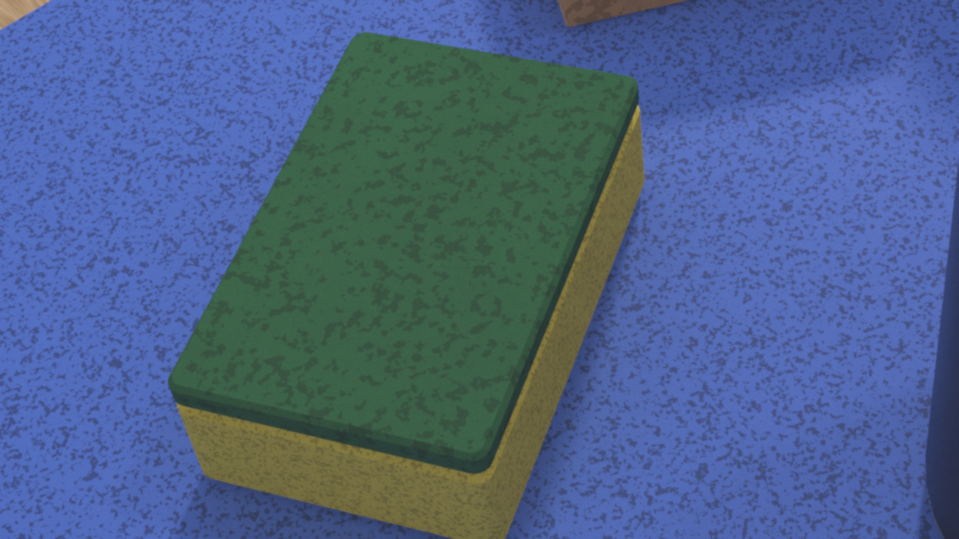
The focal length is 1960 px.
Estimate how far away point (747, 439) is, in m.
0.363
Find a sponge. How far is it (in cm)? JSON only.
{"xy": [416, 286], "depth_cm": 35.5}
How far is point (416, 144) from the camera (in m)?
0.378
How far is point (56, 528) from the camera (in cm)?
36.8
